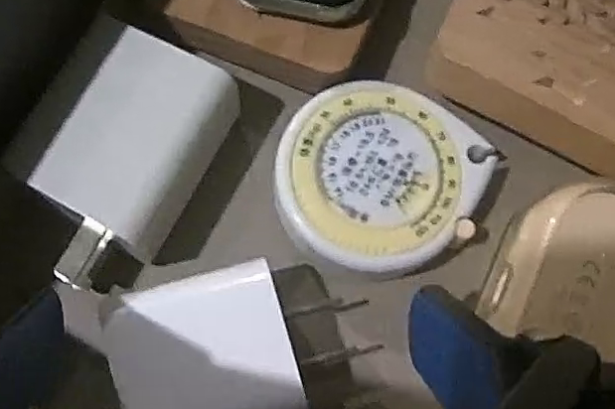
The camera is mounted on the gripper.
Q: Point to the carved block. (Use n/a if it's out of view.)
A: 565,68
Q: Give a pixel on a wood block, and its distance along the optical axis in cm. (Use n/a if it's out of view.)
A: 197,20, 20.2 centimetres
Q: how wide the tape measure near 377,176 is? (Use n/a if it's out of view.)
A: 5.6 centimetres
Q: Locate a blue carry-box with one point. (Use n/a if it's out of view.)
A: n/a
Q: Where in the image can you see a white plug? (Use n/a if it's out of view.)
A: 208,356
